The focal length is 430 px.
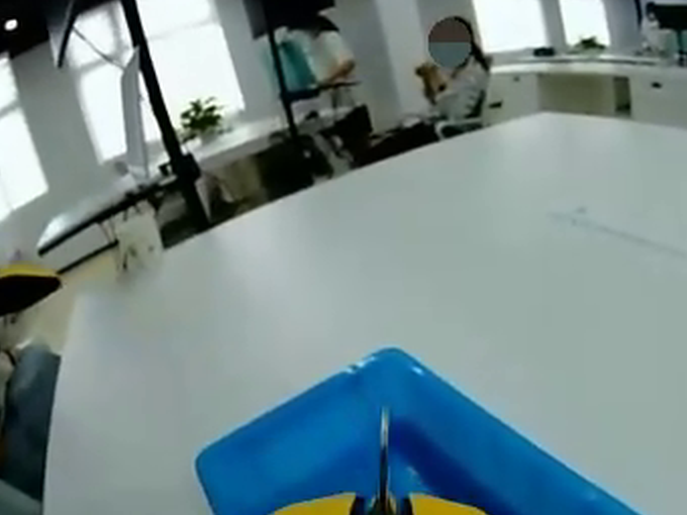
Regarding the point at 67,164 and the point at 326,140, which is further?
the point at 67,164

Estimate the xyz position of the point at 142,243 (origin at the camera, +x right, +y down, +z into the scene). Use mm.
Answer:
(-305, -25, 595)

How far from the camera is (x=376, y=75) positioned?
4.408 metres

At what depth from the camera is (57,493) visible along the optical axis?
23.5 centimetres

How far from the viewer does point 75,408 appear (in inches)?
13.07

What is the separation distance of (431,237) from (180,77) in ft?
13.290

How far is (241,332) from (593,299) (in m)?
0.307

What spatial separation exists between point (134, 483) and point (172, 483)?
3.4 centimetres

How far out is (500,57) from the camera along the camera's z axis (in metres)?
4.847

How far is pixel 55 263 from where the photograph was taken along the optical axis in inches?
140.67

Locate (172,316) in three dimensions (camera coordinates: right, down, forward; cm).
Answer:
(-19.5, 6.4, 45.6)

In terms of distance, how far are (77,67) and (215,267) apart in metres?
4.021

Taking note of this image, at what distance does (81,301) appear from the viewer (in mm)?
590

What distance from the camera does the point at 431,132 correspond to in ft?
6.794

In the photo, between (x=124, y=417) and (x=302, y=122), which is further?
(x=302, y=122)

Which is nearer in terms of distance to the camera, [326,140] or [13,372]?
[13,372]

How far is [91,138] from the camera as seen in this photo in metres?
3.460

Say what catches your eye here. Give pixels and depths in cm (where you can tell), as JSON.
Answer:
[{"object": "tweezers", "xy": [382, 469]}, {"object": "blue container", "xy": [544, 495], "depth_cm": 13.4}]
